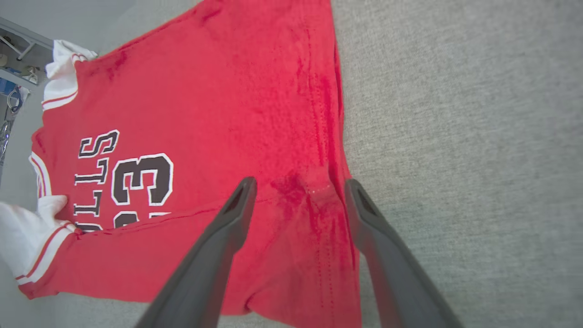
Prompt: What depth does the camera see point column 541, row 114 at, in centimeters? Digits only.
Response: 10.0

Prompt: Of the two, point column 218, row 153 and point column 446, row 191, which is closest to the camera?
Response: point column 446, row 191

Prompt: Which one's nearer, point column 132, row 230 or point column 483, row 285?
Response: point column 483, row 285

